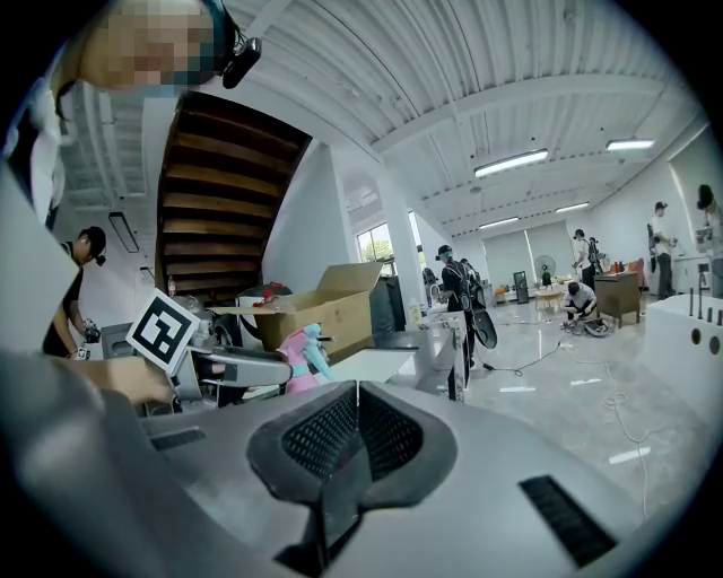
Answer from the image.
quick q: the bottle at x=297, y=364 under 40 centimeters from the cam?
yes
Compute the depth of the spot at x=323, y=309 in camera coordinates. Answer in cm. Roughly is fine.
About 78 centimeters from the camera.
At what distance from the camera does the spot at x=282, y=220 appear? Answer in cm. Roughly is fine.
I'd say 177 centimeters.
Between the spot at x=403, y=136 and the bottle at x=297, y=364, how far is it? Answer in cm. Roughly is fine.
Just about 216 centimeters.
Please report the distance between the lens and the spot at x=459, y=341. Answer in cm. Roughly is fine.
Roughly 113 centimeters from the viewpoint.
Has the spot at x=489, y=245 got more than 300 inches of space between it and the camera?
no
